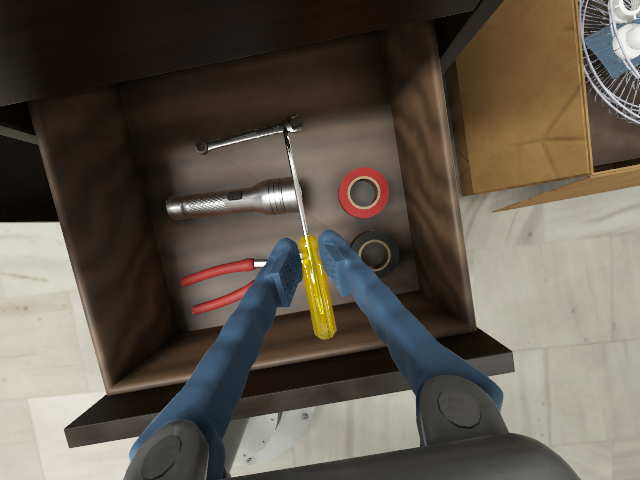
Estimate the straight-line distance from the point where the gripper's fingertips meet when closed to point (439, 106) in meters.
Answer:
0.167

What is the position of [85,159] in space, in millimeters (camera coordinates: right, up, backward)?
(-237, 81, -244)

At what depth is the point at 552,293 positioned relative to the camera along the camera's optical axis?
812 mm

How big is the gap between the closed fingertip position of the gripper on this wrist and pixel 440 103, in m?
0.169

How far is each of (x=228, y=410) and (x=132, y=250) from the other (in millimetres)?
272

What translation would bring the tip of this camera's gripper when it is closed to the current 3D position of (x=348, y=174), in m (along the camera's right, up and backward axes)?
(0.042, 0.091, -0.122)

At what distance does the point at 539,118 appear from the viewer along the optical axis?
1.517 feet

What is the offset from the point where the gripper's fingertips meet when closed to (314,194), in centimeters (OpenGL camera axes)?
(0.0, 7.0, -14.3)

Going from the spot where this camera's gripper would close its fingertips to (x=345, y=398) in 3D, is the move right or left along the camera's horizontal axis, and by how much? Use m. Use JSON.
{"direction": "right", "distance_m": 0.027}

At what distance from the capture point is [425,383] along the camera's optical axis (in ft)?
0.219

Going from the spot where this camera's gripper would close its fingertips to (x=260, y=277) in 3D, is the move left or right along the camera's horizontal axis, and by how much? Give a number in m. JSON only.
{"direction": "left", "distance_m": 0.027}

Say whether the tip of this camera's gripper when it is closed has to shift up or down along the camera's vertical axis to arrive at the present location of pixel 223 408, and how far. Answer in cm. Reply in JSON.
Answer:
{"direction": "down", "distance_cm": 5.0}

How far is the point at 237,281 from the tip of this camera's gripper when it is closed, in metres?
0.192

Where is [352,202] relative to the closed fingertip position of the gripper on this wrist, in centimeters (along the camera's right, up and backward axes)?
(4.7, 5.7, -12.5)

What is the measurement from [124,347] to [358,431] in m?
0.897

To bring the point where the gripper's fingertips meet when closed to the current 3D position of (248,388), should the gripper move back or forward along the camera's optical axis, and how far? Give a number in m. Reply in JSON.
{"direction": "forward", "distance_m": 0.027}

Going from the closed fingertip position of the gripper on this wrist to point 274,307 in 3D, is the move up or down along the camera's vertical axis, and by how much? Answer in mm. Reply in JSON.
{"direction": "down", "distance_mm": 28}

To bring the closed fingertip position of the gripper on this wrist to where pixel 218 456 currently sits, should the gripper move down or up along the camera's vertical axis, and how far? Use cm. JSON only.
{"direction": "down", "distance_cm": 5.4}

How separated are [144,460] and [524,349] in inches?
43.94

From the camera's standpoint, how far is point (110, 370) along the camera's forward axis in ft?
0.753
